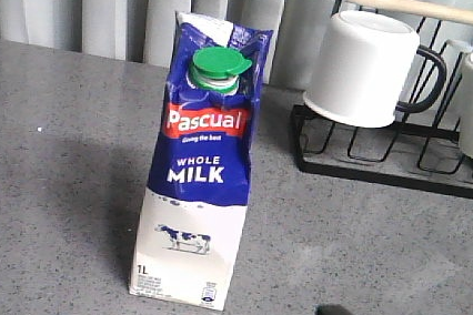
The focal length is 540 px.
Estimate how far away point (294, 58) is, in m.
0.76
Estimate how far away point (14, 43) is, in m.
0.71
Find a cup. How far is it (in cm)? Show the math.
Pixel: (369, 49)
Opposite edges: (318, 54), (438, 94)
Size in the image = √((438 − 318)² + (94 − 54)²) = 126 px
True size ≈ 12.4 cm
Distance from the camera = focal length × true size / size in the image = 540 × 12.4 / 126 = 53.1 cm
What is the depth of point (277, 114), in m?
0.69
